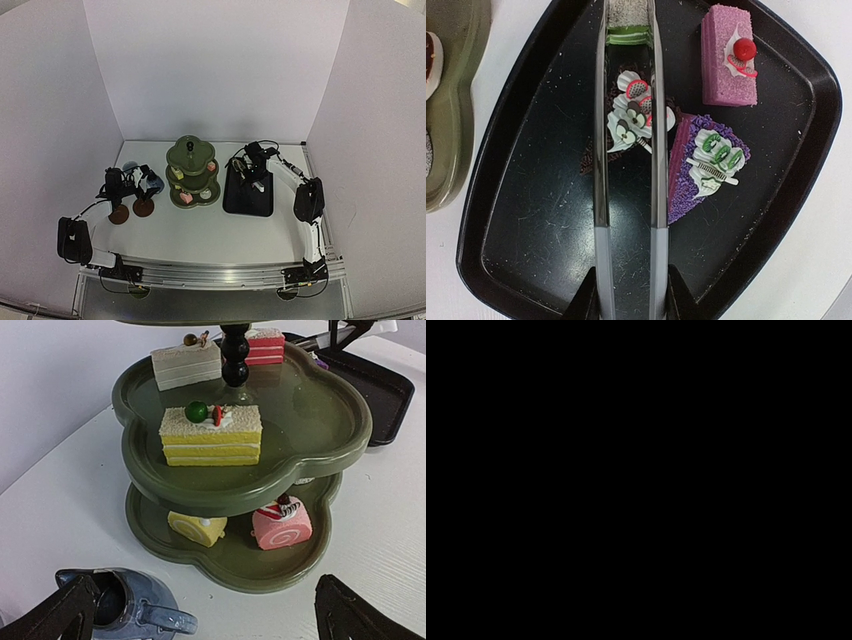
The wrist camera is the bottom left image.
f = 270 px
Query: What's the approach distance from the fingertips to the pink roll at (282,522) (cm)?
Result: 13.3 cm.
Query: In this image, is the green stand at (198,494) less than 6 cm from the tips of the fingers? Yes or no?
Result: No.
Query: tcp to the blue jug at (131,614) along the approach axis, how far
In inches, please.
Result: 1.8 in.
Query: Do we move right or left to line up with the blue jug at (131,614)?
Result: Left.
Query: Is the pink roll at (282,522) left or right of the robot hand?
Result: Right.
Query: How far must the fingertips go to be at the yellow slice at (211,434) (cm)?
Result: 10.1 cm.
